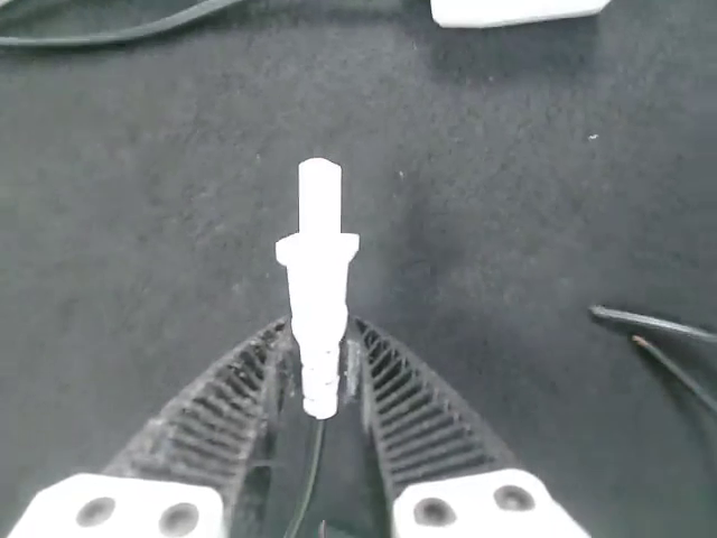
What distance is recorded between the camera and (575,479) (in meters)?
0.154

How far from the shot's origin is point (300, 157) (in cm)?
14.8

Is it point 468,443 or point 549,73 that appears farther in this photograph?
point 549,73

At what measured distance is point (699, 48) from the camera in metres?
0.146

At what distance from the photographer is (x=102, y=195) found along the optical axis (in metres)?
0.149

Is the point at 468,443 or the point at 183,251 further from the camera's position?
the point at 183,251

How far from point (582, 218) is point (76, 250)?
0.148 m

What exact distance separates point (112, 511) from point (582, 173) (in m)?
0.140

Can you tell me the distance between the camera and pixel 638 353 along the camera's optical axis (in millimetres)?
152

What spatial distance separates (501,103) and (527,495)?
10.8 cm

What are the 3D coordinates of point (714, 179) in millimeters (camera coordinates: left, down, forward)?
(-106, -24, 149)

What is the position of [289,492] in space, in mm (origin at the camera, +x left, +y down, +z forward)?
(19, 70, 154)

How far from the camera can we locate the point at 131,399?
0.152 meters

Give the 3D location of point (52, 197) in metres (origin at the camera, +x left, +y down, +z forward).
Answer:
(0.087, -0.018, 0.149)

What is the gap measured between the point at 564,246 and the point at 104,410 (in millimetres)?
145

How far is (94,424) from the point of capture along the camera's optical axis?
0.153m

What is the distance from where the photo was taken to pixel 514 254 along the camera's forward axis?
150 mm

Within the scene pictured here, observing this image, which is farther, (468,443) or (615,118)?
(615,118)

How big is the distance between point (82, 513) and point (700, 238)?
16.6cm

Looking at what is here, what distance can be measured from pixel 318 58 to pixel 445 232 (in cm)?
6.2

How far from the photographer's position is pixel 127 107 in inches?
5.79
